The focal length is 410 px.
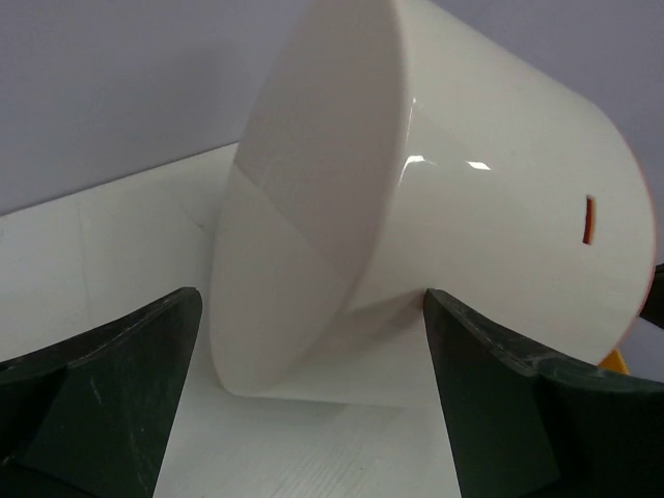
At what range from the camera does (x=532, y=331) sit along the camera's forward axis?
17.3 cm

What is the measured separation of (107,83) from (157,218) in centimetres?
11.6

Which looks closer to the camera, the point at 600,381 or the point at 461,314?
the point at 600,381

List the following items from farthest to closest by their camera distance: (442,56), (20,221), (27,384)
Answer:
(20,221)
(442,56)
(27,384)

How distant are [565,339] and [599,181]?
0.242 feet

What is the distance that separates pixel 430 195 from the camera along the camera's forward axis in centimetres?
13.9

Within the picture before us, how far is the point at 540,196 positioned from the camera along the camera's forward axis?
16.2cm

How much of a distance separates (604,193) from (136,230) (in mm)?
309

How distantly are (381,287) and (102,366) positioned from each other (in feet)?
0.291

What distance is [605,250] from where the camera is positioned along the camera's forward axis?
0.180 m

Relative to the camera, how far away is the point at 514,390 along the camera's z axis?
0.078 meters

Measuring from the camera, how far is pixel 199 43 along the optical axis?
0.901ft

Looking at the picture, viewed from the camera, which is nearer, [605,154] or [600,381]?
[600,381]

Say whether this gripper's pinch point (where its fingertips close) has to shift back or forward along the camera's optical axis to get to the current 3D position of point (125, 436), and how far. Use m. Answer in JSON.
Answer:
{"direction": "back", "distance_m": 0.053}

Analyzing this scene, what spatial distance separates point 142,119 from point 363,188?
22.8 centimetres

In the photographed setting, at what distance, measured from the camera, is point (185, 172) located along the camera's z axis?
0.371 m

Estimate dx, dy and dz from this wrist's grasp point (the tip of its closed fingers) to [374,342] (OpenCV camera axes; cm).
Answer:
(2.5, 1.9, 1.3)

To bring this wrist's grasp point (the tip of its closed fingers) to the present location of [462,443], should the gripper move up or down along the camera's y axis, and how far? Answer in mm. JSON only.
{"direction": "down", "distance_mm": 34}

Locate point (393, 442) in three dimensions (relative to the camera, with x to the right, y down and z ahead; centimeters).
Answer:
(6.1, 16.7, 35.7)

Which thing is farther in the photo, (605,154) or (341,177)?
(605,154)

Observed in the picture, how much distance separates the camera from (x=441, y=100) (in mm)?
143

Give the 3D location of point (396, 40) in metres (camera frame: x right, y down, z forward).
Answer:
(0.027, -0.077, 0.148)

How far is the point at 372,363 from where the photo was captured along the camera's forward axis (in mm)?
175

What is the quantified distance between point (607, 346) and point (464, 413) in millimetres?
132

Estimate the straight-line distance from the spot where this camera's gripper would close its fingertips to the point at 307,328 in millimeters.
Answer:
19

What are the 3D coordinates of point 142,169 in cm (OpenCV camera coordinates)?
(-15.7, -7.2, 35.1)

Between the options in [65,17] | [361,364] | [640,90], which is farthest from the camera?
[640,90]
